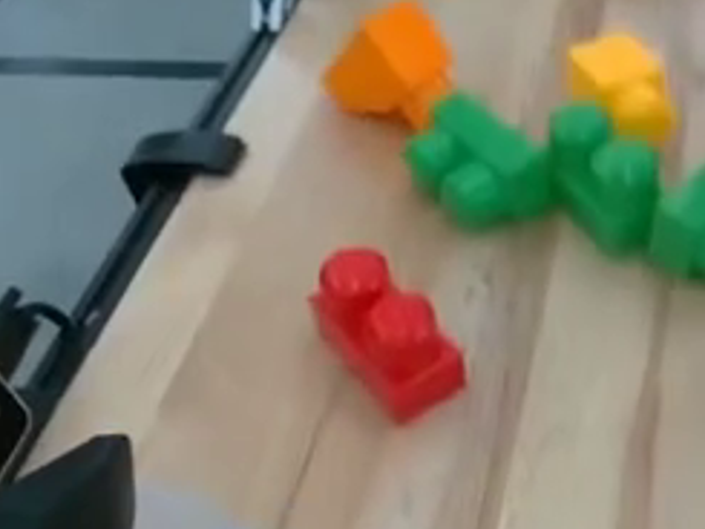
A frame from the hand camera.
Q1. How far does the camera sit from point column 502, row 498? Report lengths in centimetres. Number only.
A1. 30.7

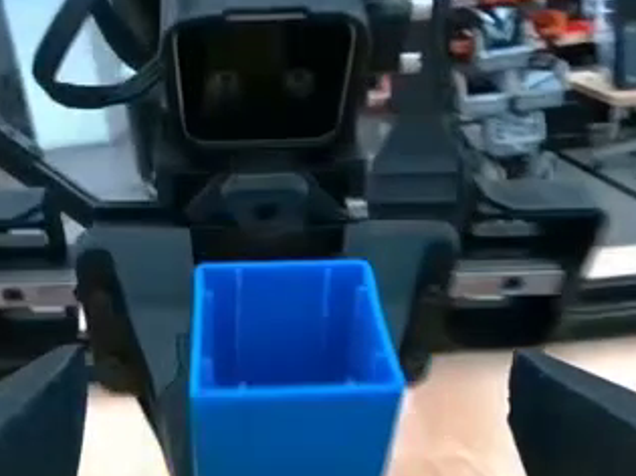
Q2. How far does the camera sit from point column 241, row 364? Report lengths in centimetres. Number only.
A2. 12.5

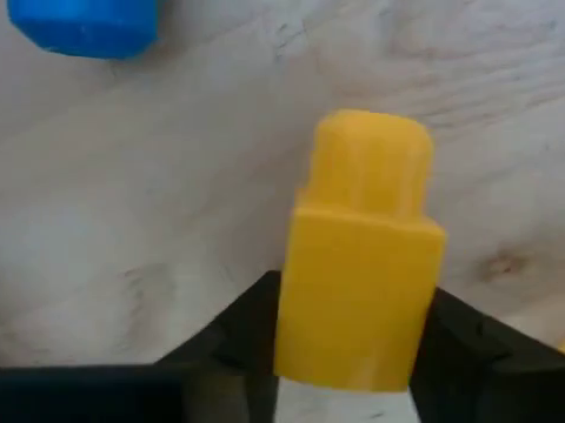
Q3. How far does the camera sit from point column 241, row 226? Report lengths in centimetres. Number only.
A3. 11.1

